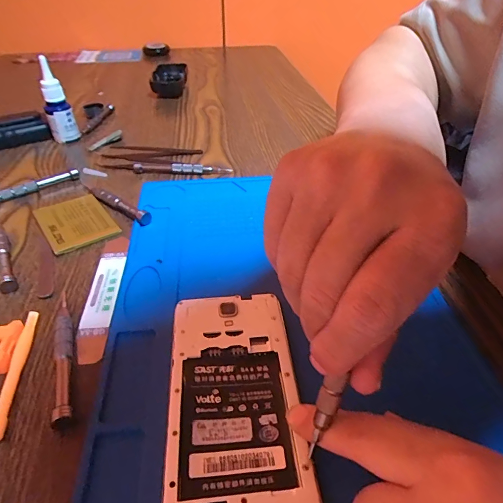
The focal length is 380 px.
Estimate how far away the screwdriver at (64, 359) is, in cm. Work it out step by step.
Edges: (64, 293), (61, 422)
Real size parallel to the image plane ≈ 7.9 cm
Size in pixels = sqrt((64 - 61)^2 + (422 - 293)^2) = 129 px
Distance from the camera = focal length * real size / size in pixels = 380 * 7.9 / 129 = 23.3 cm
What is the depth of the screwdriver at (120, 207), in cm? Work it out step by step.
Edges: (89, 190), (151, 221)
Real size parallel to the image plane ≈ 6.5 cm
Size in pixels = sqrt((151 - 89)^2 + (221 - 190)^2) = 69 px
Distance from the camera = focal length * real size / size in pixels = 380 * 6.5 / 69 = 35.8 cm
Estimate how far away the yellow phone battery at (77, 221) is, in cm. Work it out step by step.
Edges: (43, 234), (106, 211)
Real size parallel to the image plane ≈ 6.0 cm
Size in pixels = sqrt((106 - 43)^2 + (234 - 211)^2) = 67 px
Distance from the camera = focal length * real size / size in pixels = 380 * 6.0 / 67 = 34.0 cm
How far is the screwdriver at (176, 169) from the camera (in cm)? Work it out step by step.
Edges: (131, 167), (232, 170)
Real size parallel to the image plane ≈ 11.0 cm
Size in pixels = sqrt((232 - 131)^2 + (170 - 167)^2) = 101 px
Distance from the camera = focal length * real size / size in pixels = 380 * 11.0 / 101 = 41.4 cm
